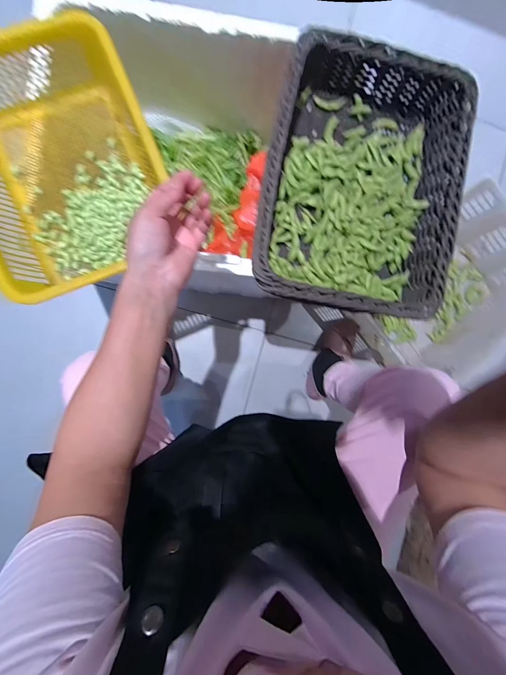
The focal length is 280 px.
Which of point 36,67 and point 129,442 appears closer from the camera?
point 129,442

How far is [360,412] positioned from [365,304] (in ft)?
0.566

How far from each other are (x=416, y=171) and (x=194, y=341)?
2.030 feet

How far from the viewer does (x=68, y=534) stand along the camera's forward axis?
0.736ft

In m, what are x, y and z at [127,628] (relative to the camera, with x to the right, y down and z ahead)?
(-0.084, 0.196, 0.190)

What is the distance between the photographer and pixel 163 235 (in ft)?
0.920

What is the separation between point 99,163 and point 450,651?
68.3 centimetres

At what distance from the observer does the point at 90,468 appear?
275 millimetres

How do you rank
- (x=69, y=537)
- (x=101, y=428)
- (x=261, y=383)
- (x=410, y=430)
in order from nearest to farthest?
(x=69, y=537)
(x=101, y=428)
(x=410, y=430)
(x=261, y=383)

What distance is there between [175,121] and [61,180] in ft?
1.233

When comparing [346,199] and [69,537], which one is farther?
[346,199]

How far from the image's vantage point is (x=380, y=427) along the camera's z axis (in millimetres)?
410

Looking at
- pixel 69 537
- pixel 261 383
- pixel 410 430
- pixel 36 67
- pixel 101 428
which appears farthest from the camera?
pixel 261 383

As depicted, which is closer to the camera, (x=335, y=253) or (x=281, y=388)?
(x=335, y=253)

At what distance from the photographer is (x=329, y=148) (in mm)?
480

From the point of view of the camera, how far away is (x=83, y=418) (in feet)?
0.924

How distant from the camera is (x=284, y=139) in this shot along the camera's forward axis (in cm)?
41.1

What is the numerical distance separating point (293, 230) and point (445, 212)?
0.774ft

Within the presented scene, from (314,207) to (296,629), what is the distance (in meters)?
0.517

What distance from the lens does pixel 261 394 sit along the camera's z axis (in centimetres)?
81.5

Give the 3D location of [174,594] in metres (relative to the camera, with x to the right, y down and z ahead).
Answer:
(-0.058, 0.191, 0.210)

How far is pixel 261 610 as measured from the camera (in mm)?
194

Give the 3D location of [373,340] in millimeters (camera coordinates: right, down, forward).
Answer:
(357, 9, 836)
